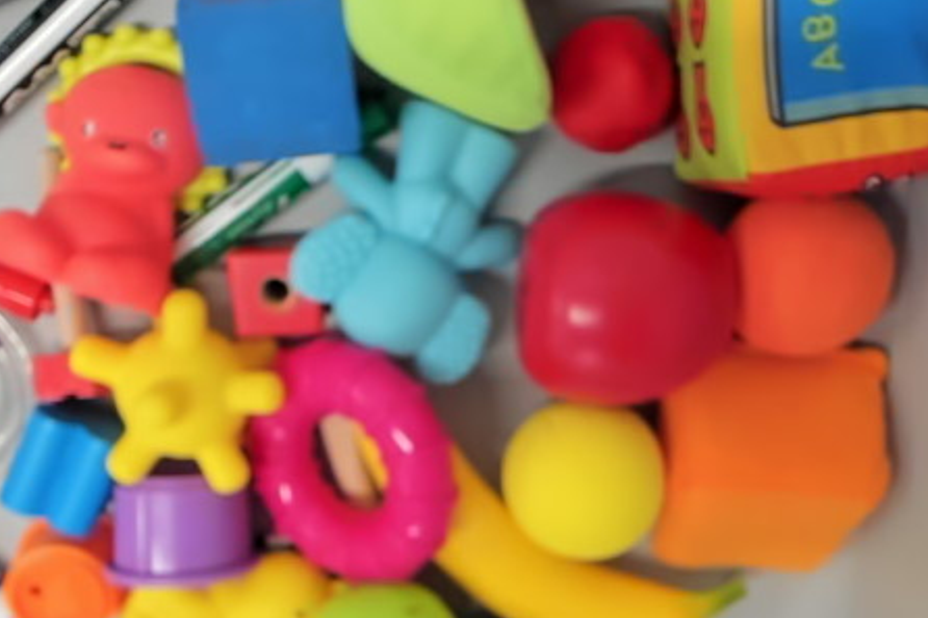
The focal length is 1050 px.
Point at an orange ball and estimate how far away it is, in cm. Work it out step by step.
Location: (810, 273)
Edge pixels: (739, 279), (895, 273)
Size in the image = √((895 − 739)² + (279 − 273)²) = 156 px
Real size ≈ 5.5 cm
Distance from the camera = focal length × real size / size in the image = 1050 × 5.5 / 156 = 37.0 cm
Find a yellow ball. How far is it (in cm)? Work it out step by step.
Location: (583, 481)
Edge pixels: (502, 482), (662, 482)
Size in the image = 662 − 502 = 160 px
Real size ≈ 5.9 cm
Distance from the camera = focal length × real size / size in the image = 1050 × 5.9 / 160 = 38.7 cm
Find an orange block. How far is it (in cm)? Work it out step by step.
Location: (777, 456)
Edge pixels: (666, 459), (889, 459)
Size in the image = 889 − 666 = 223 px
Real size ≈ 8.2 cm
Distance from the camera = focal length × real size / size in the image = 1050 × 8.2 / 223 = 38.6 cm
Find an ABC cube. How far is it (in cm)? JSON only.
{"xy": [827, 50], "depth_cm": 31.8}
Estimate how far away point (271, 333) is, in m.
0.407
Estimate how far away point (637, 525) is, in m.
0.385
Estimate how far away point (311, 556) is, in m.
0.411
